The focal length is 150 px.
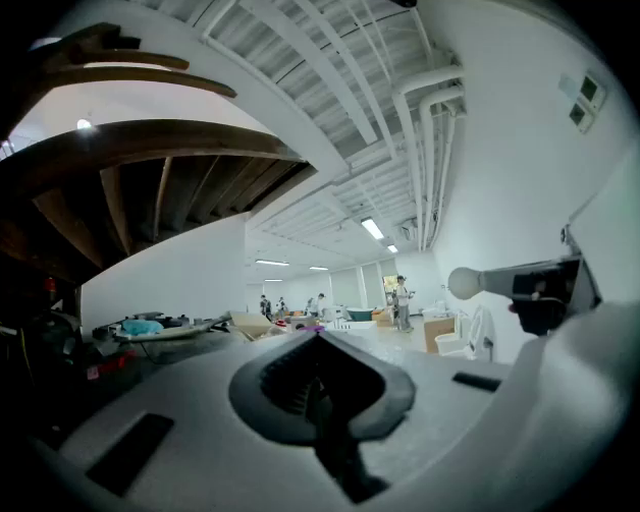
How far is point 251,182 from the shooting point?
1.237 metres

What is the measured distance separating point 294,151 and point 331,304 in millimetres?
5560

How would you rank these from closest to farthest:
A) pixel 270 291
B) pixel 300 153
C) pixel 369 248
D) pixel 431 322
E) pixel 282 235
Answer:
pixel 300 153 → pixel 431 322 → pixel 282 235 → pixel 369 248 → pixel 270 291

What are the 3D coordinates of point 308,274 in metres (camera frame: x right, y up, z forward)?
(-0.475, -0.745, 6.156)

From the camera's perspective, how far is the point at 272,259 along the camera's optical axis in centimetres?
491.4

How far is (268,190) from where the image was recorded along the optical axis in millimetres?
1803

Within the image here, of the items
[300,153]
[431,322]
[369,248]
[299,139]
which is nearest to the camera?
[299,139]

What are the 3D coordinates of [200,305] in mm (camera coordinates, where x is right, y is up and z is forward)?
(-1274, -538, 1349)

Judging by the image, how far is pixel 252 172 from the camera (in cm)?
112.3

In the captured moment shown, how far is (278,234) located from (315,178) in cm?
205.7

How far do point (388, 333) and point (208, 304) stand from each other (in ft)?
14.456

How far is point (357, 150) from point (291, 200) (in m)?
0.944

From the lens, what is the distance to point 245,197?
64.14 inches

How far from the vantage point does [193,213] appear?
1241 millimetres

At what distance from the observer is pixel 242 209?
182.2 centimetres

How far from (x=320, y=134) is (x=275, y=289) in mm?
5643

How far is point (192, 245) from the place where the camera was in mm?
1378

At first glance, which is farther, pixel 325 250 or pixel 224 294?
pixel 325 250

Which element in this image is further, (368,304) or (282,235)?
(368,304)

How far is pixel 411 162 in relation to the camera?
1.205 m

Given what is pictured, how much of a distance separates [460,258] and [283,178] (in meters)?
3.060

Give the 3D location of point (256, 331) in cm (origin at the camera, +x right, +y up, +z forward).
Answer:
(-74.7, -89.2, 162.6)
